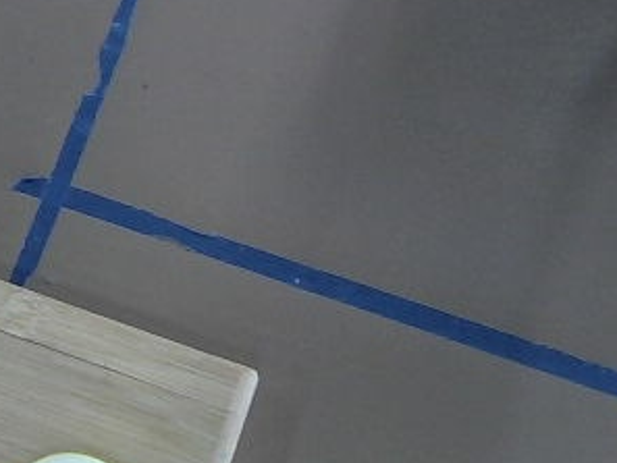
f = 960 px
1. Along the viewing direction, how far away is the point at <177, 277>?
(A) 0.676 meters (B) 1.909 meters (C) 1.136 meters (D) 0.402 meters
(D)
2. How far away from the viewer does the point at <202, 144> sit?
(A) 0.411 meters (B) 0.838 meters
(A)
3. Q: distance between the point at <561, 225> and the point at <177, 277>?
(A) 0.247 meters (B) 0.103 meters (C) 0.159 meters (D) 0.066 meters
(C)
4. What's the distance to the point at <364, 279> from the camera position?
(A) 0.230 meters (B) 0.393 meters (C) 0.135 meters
(B)
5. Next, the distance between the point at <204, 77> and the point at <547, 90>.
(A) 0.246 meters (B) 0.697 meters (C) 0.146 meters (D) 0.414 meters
(C)
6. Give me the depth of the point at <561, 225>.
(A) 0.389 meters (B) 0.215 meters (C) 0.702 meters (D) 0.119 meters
(A)
